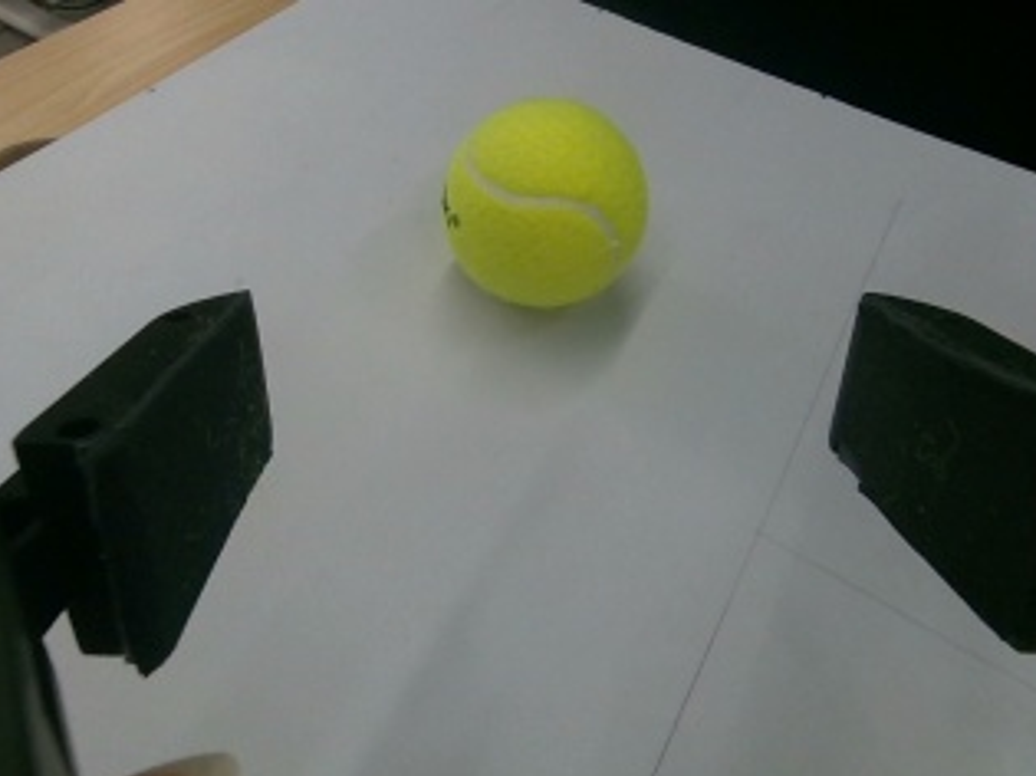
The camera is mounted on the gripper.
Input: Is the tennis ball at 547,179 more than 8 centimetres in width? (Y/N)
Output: N
